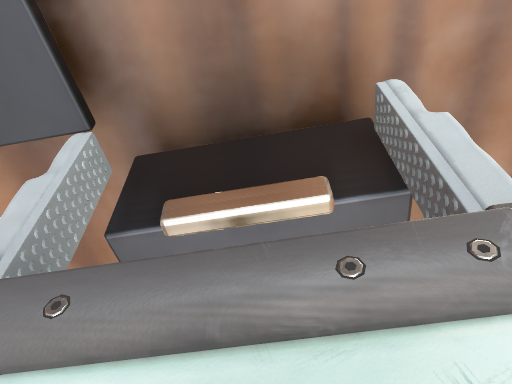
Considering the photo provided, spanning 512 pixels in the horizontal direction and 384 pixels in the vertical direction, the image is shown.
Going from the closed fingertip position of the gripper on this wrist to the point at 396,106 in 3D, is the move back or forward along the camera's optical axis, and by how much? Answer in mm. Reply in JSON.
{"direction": "back", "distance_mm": 27}

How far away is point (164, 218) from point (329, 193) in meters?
0.05

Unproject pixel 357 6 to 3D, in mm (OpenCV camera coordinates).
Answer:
(46, -84, 168)

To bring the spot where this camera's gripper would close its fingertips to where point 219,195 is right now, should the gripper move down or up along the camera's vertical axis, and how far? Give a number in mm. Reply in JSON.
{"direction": "down", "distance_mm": 26}

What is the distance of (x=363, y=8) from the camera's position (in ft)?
0.55

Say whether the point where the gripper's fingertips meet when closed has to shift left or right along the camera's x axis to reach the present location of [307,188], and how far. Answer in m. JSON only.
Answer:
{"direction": "right", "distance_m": 0.025}

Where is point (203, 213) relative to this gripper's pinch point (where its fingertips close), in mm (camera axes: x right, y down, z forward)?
(-8, 32, -35)

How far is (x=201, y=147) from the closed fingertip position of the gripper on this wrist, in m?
0.04

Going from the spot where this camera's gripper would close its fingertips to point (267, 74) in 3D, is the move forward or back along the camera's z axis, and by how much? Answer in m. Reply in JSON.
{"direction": "forward", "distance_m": 0.036}

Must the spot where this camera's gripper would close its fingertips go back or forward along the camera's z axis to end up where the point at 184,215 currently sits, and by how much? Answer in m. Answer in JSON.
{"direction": "back", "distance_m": 0.034}

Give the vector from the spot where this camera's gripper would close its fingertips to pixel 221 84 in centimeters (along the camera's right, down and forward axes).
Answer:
(-0.9, -2.9, 3.9)

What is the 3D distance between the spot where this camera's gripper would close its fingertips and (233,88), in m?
0.05

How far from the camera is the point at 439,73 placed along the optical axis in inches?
7.46

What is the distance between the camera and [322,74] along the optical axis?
0.19 m

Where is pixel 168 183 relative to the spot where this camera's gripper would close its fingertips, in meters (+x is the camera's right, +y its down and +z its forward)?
(-0.030, 0.021, 0.014)

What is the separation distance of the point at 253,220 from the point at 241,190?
11mm

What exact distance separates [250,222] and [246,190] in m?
0.01

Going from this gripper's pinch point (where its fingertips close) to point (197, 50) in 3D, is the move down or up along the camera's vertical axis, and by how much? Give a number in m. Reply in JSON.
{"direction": "up", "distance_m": 0.042}

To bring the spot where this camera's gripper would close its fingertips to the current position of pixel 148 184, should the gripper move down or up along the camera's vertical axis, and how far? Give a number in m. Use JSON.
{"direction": "down", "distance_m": 0.022}

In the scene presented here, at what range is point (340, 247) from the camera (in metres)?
0.06
